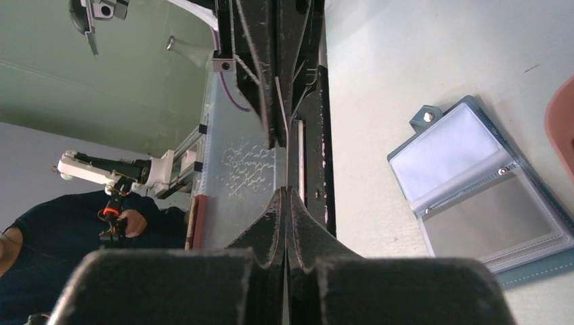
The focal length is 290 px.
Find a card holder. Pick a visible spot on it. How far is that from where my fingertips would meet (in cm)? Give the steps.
Where the fingertips would meet: at (286, 195), depth ≈ 14.9 cm
Card holder: at (474, 196), depth ≈ 24.4 cm
Ahead = object depth - fingertip depth = 24.4 - 14.9 = 9.5 cm
Right of the fingertips ≈ 15.7 cm
Down from the fingertips ≈ 1.2 cm
Total distance = √(ahead² + right² + down²) = √(9.5² + 15.7² + 1.2²) = 18.4 cm
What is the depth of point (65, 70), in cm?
138.6
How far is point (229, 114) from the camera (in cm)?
76.9
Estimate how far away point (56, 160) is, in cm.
171.3
